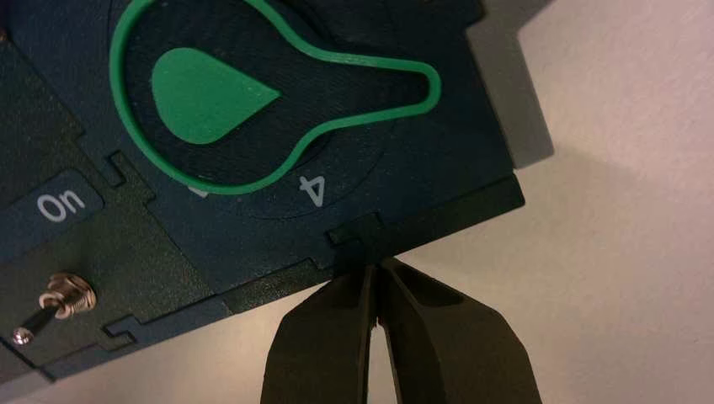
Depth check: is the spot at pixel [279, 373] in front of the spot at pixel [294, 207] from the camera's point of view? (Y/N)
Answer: Y
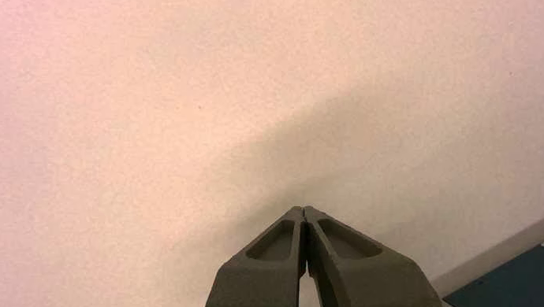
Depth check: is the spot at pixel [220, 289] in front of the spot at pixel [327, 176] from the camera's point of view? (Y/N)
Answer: Y
